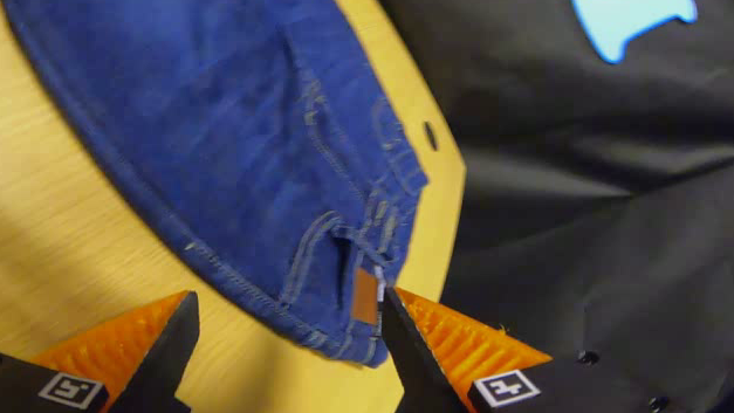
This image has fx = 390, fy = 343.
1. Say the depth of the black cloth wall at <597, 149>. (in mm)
672
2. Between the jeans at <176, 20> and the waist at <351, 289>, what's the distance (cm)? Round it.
23
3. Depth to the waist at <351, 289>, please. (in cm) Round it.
26
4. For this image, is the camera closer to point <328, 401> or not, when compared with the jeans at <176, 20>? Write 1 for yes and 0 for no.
0
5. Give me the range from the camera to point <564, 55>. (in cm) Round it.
54
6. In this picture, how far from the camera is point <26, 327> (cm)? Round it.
9
